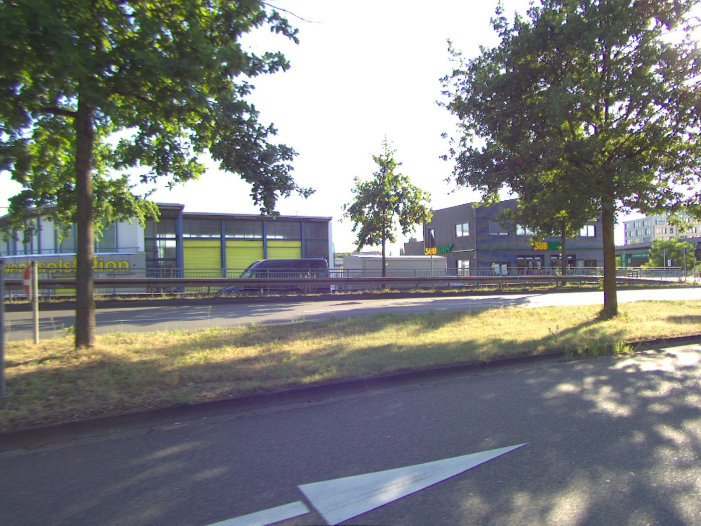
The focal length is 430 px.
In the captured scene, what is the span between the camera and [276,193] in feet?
21.6

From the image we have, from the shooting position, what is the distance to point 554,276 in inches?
997

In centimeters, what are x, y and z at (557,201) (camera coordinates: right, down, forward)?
(451, -129, 947)

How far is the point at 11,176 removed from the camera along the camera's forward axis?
559 cm

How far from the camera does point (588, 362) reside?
6573mm

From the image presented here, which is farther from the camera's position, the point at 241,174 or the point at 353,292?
the point at 353,292

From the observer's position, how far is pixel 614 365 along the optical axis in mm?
6390

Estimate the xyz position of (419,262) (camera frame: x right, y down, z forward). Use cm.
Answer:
(416, -1, 2613)

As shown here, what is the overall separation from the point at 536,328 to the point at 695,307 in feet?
28.3

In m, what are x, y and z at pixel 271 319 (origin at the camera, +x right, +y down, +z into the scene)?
(-2.03, 1.39, 11.07)

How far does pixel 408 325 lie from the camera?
9.49m

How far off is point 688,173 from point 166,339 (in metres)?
15.5

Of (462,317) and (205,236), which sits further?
(205,236)

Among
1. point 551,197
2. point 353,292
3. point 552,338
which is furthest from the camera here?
point 353,292

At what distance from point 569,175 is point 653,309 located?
5.72m

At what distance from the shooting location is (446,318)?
10598 mm

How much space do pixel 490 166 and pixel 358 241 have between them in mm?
11049

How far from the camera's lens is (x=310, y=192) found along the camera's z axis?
6.46 m

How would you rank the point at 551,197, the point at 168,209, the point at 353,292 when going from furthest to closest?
the point at 168,209 > the point at 353,292 > the point at 551,197

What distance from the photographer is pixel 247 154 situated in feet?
20.8

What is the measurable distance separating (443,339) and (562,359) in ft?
6.25

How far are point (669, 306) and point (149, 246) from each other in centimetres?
2836

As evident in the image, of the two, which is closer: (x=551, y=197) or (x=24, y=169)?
(x=24, y=169)
